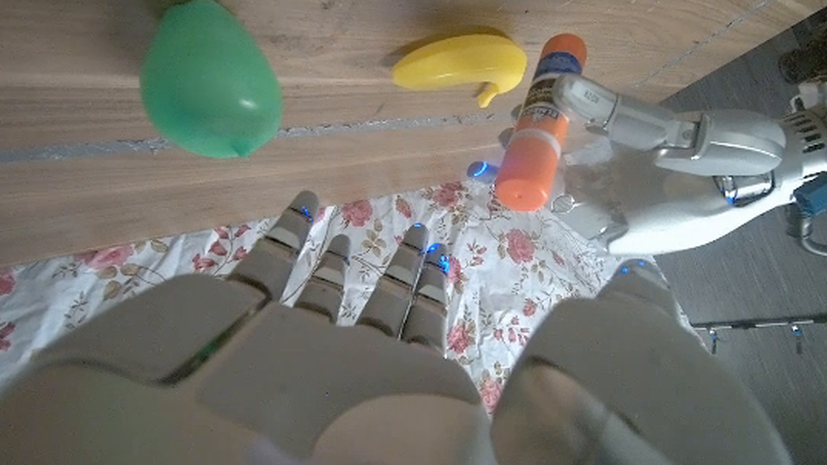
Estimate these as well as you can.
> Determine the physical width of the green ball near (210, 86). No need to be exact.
Approximately 6 centimetres
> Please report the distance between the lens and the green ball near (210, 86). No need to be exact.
Approximately 17 centimetres
